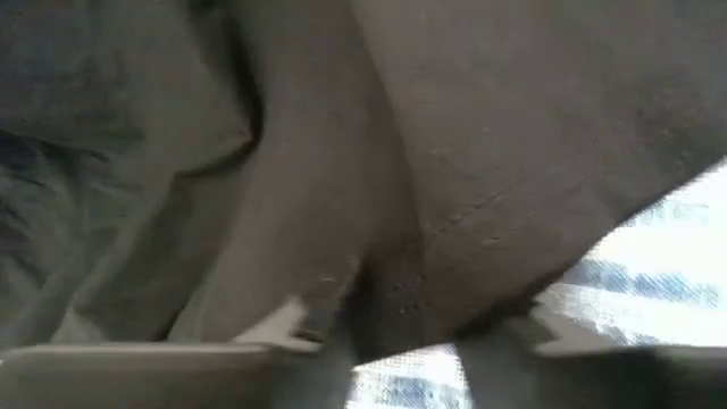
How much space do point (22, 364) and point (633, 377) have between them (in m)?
0.07

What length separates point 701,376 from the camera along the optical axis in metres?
0.04

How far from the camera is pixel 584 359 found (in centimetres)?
6.0

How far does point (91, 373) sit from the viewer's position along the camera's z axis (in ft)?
0.12

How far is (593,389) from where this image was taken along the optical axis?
0.06 metres

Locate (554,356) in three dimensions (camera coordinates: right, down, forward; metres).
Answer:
(0.035, 0.027, 0.066)

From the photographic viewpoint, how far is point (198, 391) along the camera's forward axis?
4.0 cm

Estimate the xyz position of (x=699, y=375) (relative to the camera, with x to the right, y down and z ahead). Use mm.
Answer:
(39, 20, 43)

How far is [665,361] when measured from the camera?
4.9 cm

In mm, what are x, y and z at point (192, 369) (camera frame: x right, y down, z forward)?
(-19, 18, 39)

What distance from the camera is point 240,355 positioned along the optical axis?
5.1 cm

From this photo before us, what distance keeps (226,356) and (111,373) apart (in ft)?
0.05

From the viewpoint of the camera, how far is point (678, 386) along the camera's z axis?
0.04 metres

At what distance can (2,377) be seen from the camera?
0.115 feet
